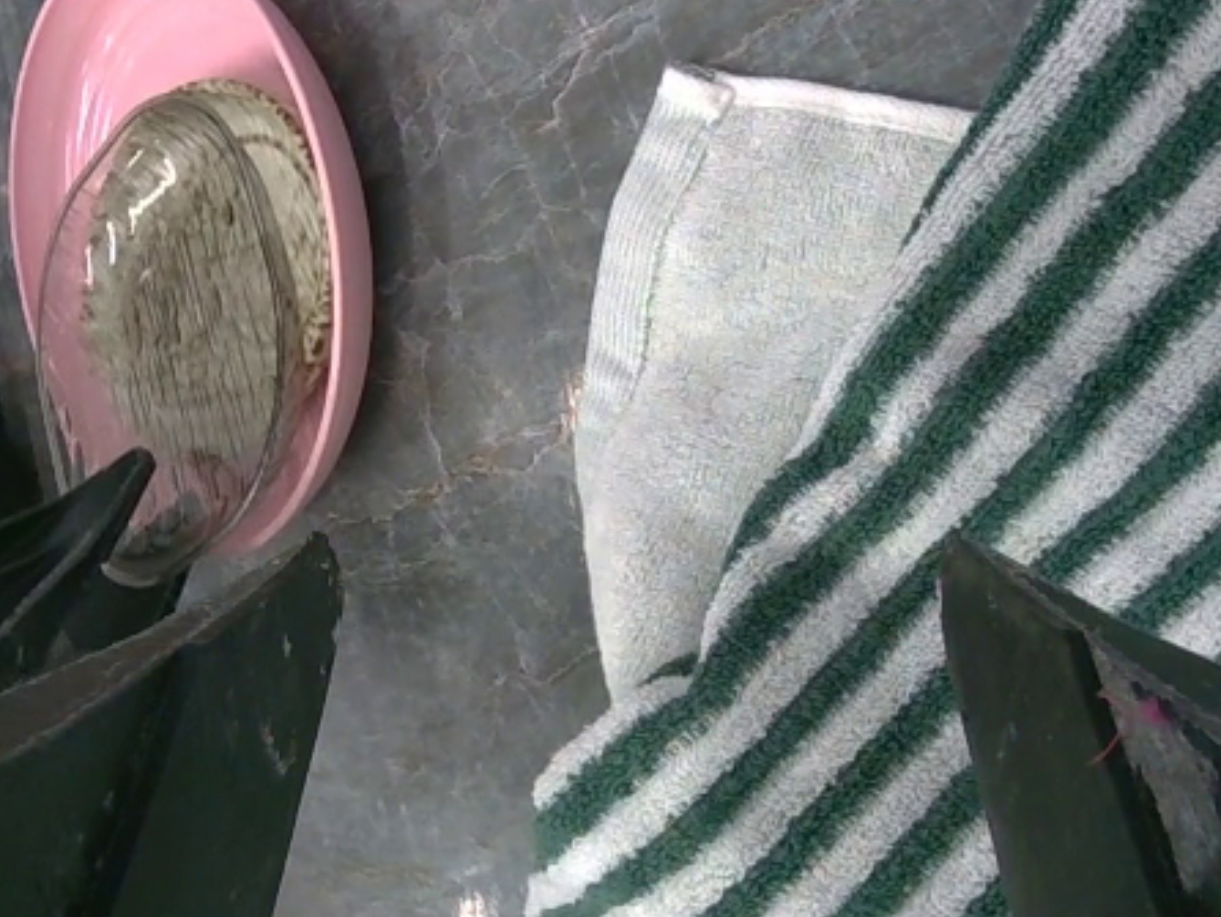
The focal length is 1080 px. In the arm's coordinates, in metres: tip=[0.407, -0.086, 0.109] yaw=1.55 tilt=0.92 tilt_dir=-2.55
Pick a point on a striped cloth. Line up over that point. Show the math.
Striped cloth: at (1194, 338)
Spot straight below the gripper: (851, 488)
Error right in the image ≈ 0.055 m
Error up in the image ≈ 0.029 m
Image right, in the arm's axes = (cos(yaw), sin(yaw)) = (cos(1.55), sin(1.55)) = (0.021, 1.000)
Image up, in the arm's axes = (-sin(yaw), cos(yaw)) = (-1.000, 0.021)
Move = error right × image right + error up × image up = 0.055 × (0.021, 1.000) + 0.029 × (-1.000, 0.021) = (-0.028, 0.056) m
Target = tip + move = (0.407, -0.086) + (-0.028, 0.056) = (0.379, -0.030) m
Length of the move = √((-0.028)² + 0.056²) = 0.063 m
Lined up before moving (within 0.02 m)? 0.063 ≥ 0.02, so no
